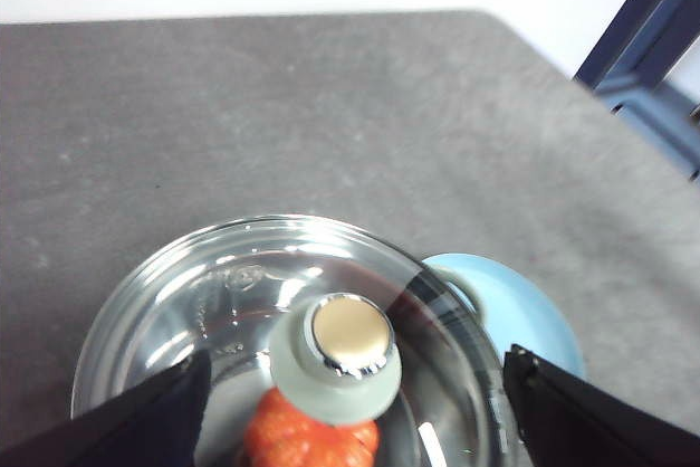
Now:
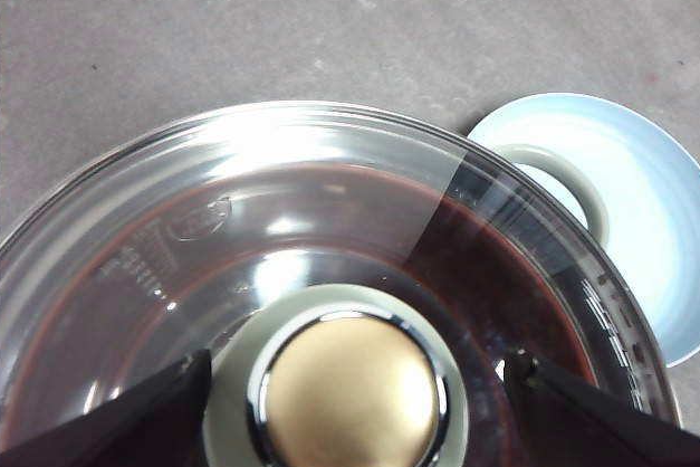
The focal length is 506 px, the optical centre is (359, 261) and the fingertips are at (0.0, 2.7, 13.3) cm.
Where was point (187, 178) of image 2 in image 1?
[250, 248]
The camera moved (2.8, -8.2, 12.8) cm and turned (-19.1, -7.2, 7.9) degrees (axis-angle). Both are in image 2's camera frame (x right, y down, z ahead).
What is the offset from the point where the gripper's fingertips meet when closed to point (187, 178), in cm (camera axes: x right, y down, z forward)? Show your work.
Match in image 1: (250, 248)
Lens distortion: small
Without the rotation = (250, 248) rotated by (19.1, 7.2, -7.9) degrees = (298, 85)
Shift in x = 298 − 187 = 111 px
Pixels from centre = 298 − 359 = -61 px
Depth = (focal length × move right − pixels from centre × move ahead) ÷ shift = (506 × 2.8 − (-61) × 12.8) ÷ 111 = (1416.8 − (-780.8)) ÷ 111 = 2197.6 ÷ 111 = 19.8 cm
Right of the camera = (x − centre x) × depth ÷ focal length = (187 − 359) × 19.8 ÷ 506 = -6.7 cm
Down from the camera = (y − centre y) × depth ÷ focal length = (178 − 261) × 19.8 ÷ 506 = -3.2 cm
Offset = (right, down, depth) − fingertips = (-6.7, -3.2, 19.8) − (0.0, 2.7, 13.3) = (-6.7, -5.9, 6.5) cm
Between the fingers? no
